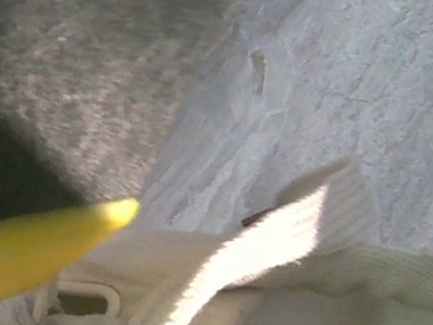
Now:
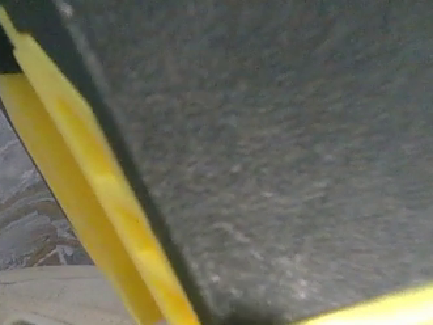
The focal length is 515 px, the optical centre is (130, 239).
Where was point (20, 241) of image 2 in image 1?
out of view
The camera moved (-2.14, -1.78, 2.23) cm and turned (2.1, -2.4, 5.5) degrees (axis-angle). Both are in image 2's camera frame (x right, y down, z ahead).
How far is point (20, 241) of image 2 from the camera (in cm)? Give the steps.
Match in image 1: out of view, so can't triangulate
Depth ~ 21.2 cm
